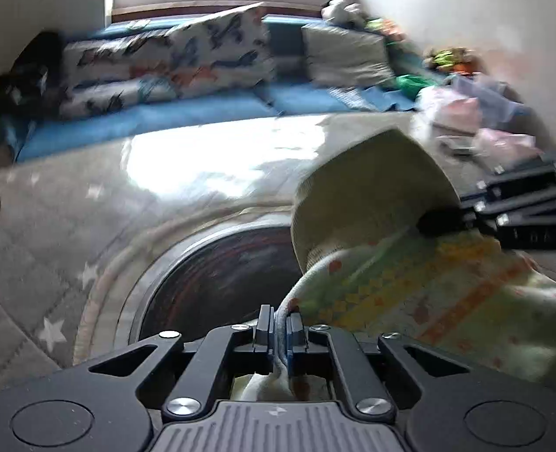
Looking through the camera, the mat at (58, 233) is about 10.1 inches away.
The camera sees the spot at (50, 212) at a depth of 10.9 inches.
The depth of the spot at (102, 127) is 45.3 inches.
